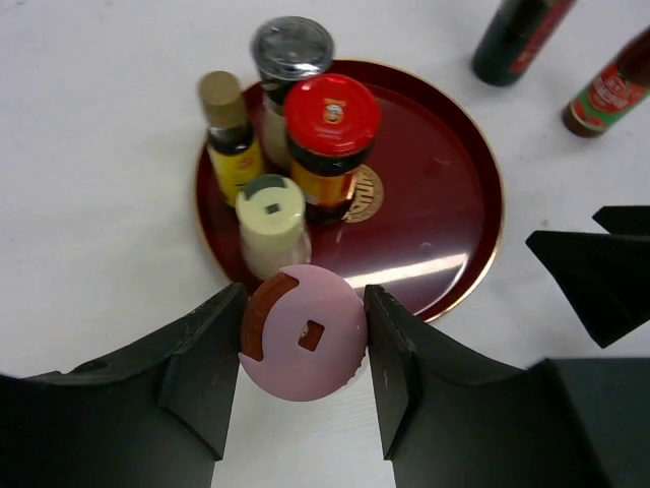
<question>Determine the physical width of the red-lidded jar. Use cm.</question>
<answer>5.7</answer>
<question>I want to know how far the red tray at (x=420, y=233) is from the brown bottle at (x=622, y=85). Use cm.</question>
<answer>24.3</answer>
